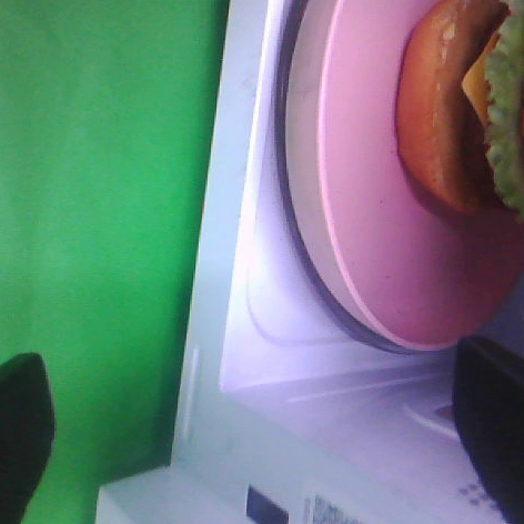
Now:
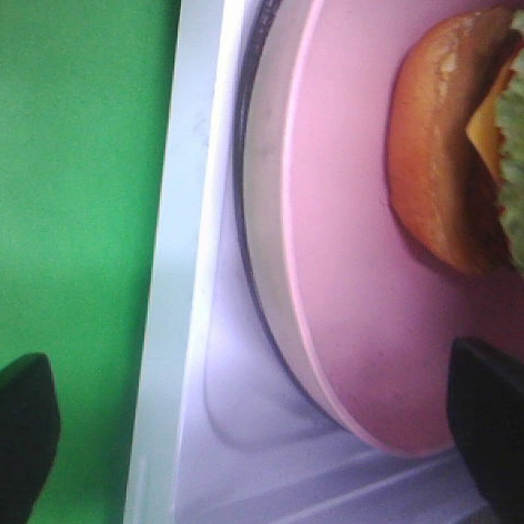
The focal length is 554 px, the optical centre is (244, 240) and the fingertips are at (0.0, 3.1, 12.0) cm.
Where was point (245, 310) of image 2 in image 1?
[280, 232]
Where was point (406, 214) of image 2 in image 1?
[411, 159]
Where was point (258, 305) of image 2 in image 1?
[294, 224]
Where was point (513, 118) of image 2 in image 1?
[498, 71]
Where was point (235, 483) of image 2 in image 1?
[270, 370]
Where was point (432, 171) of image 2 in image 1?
[433, 120]
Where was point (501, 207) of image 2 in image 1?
[487, 144]
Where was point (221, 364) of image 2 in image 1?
[260, 274]
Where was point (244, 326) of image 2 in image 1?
[279, 245]
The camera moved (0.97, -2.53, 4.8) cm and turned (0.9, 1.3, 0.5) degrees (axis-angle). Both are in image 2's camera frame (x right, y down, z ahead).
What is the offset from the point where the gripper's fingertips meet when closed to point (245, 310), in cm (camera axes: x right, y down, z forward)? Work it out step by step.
Match in image 1: (280, 232)
Lens distortion: small
Corrected for the turn = (280, 232) rotated by (-0.9, -1.3, -0.5) degrees = (267, 240)
Disparity in y = 240 - 310 = -70 px
Pixels from centre = 240 - 240 = 0 px
Depth = (focal length * move down - pixels from centre * move ahead) / disparity = (554 * (-2.53) - 0 * 4.8) / (-70) = (-1401.62 - 0) / (-70) = -1401.62 / (-70) = 20.0 cm
Right of the camera = (x - centre x) * depth / focal length = (245 - 244) * 20.0 / 554 = 0.0 cm
Down from the camera = (y - centre y) * depth / focal length = (310 - 240) * 20.0 / 554 = 2.5 cm
From the fingertips = (right, down, depth) - fingertips = (0.0, 2.5, 20.0) - (0.0, 3.1, 12.0) = (0.0, -0.6, 8.0) cm
Would closing now pinch that exact spot? no
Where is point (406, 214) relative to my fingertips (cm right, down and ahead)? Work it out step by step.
Match in image 1: (411, 159)
Lens distortion: small
Corrected for the turn = (411, 159) rotated by (-0.9, -1.3, -0.5) degrees = (396, 167)
Disparity in y = 167 - 214 = -47 px
Pixels from centre = 167 - 240 = -73 px
Depth = (focal length * move down - pixels from centre * move ahead) / disparity = (554 * (-2.53) - (-73) * 4.8) / (-47) = (-1401.62 - (-350.4)) / (-47) = -1051.22 / (-47) = 22.4 cm
Right of the camera = (x - centre x) * depth / focal length = (406 - 244) * 22.4 / 554 = 6.6 cm
Down from the camera = (y - centre y) * depth / focal length = (214 - 240) * 22.4 / 554 = -1.1 cm
From the fingertips = (right, down, depth) - fingertips = (6.6, -1.1, 22.4) - (0.0, 3.1, 12.0) = (6.6, -4.2, 10.4) cm
Would closing now pinch that exact spot? no
